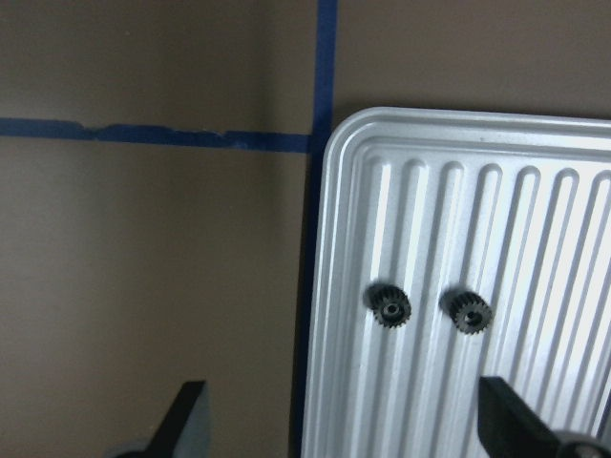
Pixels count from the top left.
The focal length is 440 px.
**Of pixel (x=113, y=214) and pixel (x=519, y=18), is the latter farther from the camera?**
no

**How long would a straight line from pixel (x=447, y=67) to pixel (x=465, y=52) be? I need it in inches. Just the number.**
0.4

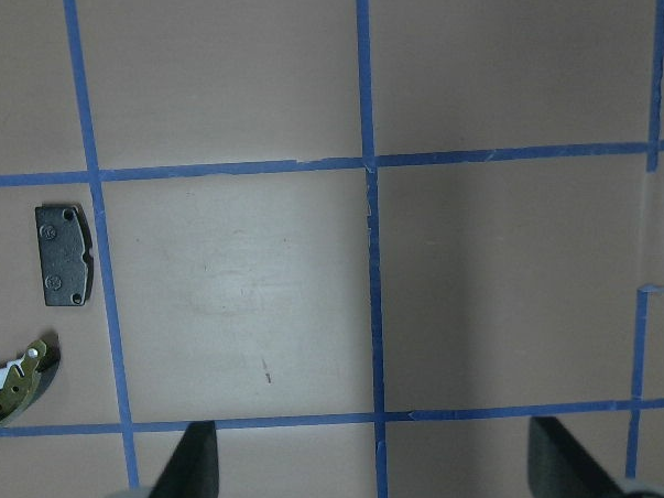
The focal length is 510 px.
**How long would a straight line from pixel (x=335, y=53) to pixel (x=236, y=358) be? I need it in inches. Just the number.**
11.2

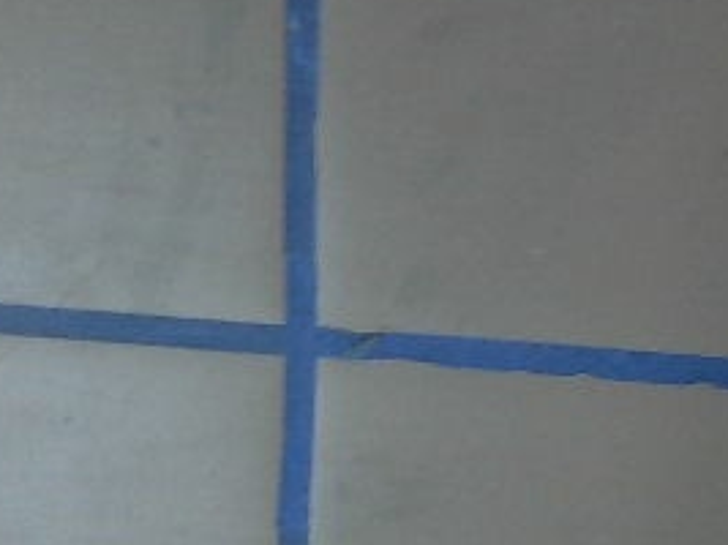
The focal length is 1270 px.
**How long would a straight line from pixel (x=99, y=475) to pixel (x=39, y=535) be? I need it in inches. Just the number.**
1.2

